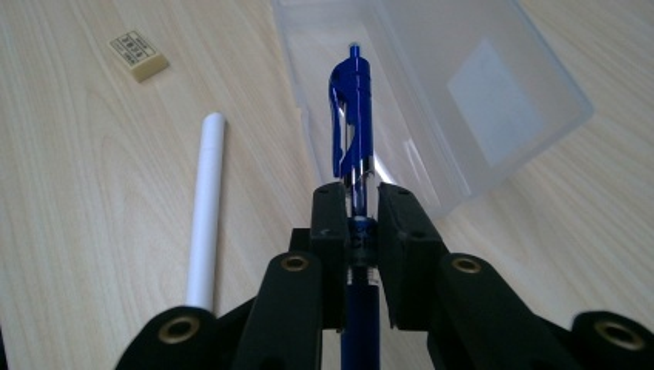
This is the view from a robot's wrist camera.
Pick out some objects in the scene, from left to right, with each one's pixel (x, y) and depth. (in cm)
- small beige block: [142, 60]; 21.3 cm
- white cylindrical stick: [202, 250]; 16.5 cm
- clear plastic box: [465, 93]; 17.3 cm

